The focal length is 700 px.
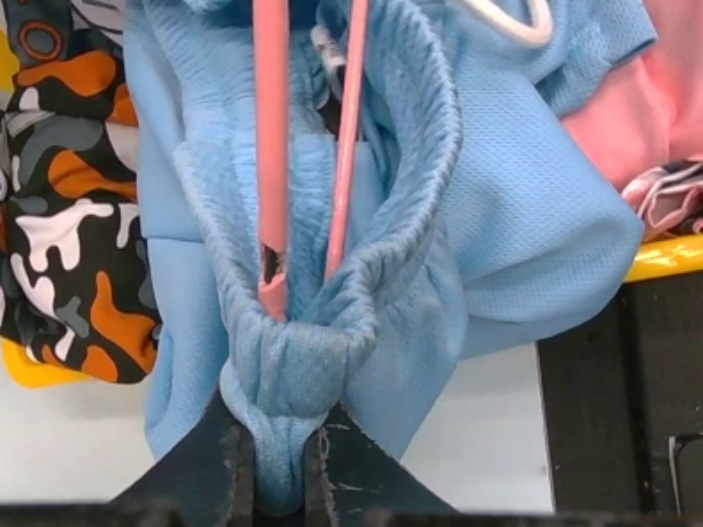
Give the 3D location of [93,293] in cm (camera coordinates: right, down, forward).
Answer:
(-11.4, 1.3, 29.6)

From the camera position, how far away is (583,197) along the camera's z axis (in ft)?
0.728

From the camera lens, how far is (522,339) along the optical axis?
25.7cm

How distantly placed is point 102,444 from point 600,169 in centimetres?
30.7

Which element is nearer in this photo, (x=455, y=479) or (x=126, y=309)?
(x=126, y=309)

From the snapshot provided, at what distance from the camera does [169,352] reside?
0.685ft

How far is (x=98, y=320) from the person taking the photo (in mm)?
293

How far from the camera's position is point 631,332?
31.3 cm

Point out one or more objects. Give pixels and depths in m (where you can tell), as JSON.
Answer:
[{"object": "elastic waistband", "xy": [295, 361], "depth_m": 0.098}, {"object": "thin pink hanger", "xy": [268, 86]}]

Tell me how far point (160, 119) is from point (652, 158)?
0.167 m

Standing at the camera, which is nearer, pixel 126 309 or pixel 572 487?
pixel 126 309

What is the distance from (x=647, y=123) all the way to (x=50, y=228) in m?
0.249

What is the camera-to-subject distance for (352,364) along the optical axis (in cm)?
10.3

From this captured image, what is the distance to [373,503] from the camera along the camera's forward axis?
7.8 centimetres

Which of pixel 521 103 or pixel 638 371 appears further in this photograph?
pixel 638 371

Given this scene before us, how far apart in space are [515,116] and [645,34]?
0.048 metres

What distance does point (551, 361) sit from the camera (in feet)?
1.071

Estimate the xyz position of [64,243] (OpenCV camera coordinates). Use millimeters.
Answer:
(-130, -9, 305)
